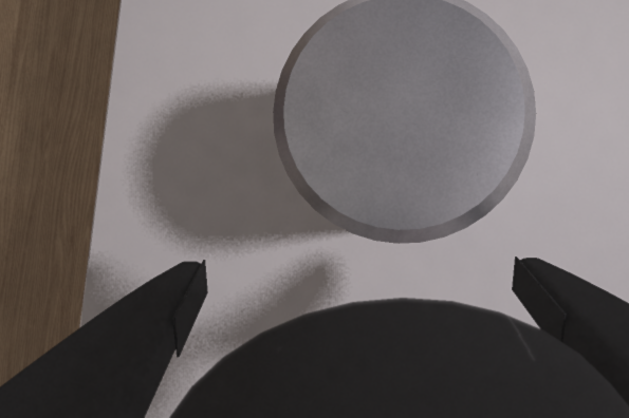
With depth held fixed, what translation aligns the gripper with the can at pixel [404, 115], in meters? 0.011 to the right; 0.050 up
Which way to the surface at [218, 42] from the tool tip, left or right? left
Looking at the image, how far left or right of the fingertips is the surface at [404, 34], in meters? 0.011 to the right
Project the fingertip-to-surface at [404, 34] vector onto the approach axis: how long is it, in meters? 0.005
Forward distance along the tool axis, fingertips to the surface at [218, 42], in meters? 0.131
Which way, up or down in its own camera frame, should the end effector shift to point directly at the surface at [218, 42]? up
